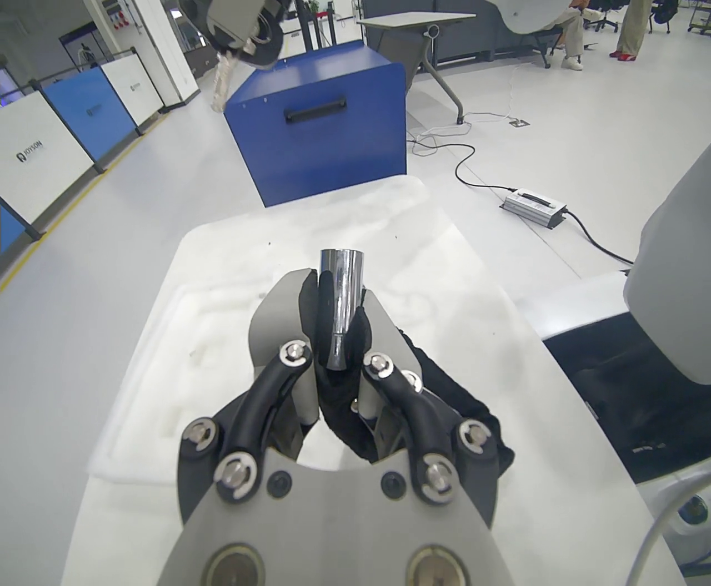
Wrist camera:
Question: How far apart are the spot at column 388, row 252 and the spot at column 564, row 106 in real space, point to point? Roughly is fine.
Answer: roughly 10 ft

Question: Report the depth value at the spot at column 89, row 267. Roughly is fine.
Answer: I'd estimate 6 ft.

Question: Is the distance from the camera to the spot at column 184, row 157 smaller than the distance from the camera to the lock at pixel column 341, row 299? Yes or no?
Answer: No

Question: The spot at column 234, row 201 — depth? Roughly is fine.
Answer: Its depth is about 7 ft.

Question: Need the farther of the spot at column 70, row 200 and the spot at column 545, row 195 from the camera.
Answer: The spot at column 70, row 200 sits farther back.

